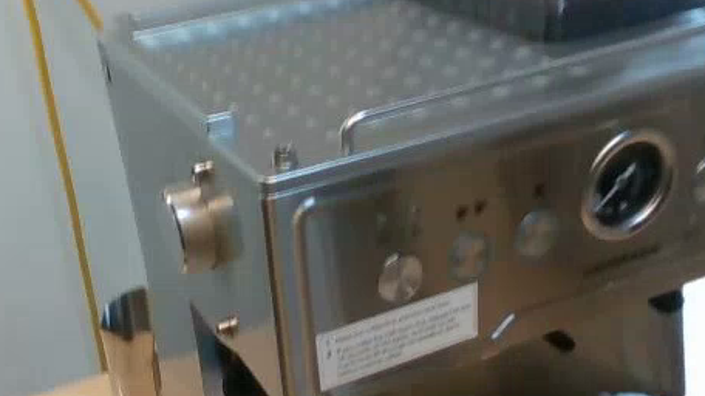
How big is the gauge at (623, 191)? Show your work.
Real span ≈ 4.5 cm
Endpoints: (601, 237), (654, 131)
Span in the image = sqrt((654 - 601)^2 + (237 - 131)^2) = 119 px
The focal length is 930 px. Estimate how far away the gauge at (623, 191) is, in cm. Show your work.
Depth = focal length * real span / span in the image = 930 * 4.5 / 119 = 35.2 cm
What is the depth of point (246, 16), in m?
0.496
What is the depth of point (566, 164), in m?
0.357
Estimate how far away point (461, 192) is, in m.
0.344
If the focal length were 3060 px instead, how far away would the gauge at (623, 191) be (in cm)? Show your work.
Depth = focal length * real span / span in the image = 3060 * 4.5 / 119 = 115.7 cm
